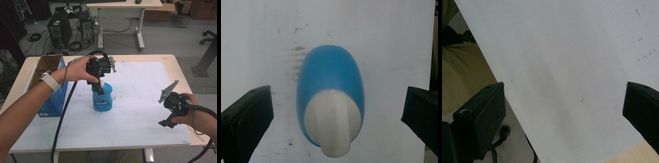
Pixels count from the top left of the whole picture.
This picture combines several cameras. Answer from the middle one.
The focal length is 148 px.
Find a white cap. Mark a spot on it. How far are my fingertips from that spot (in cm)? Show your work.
Where the fingertips would meet: pixel (335, 91), depth ≈ 11.4 cm
White cap: pixel (333, 126), depth ≈ 7.7 cm
Ahead = object depth − fingertip depth = 7.7 − 11.4 = -3.7 cm
Right of the fingertips ≈ -0.4 cm
Down from the fingertips ≈ 1.6 cm
Total distance = √(ahead² + right² + down²) = √((-3.7)² + (-0.4)² + 1.6²) = 4.1 cm
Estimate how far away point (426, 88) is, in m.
0.27
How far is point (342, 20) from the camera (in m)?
0.26
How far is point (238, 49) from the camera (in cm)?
26.7
